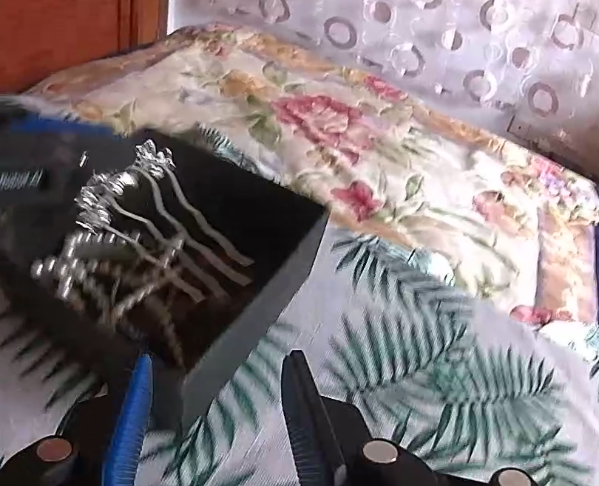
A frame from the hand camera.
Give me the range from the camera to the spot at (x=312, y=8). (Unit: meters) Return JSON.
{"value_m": 1.875}
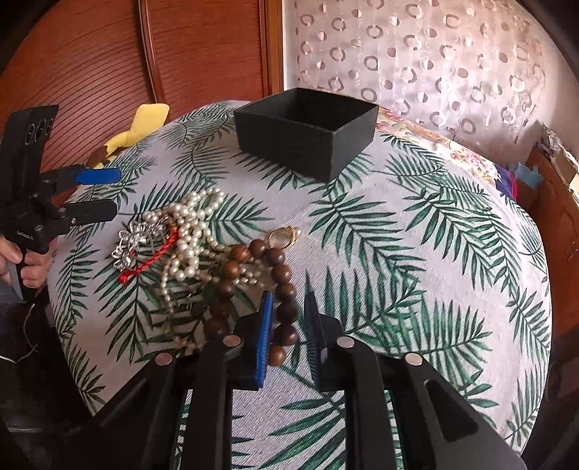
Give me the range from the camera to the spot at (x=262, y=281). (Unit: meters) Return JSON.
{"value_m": 0.149}
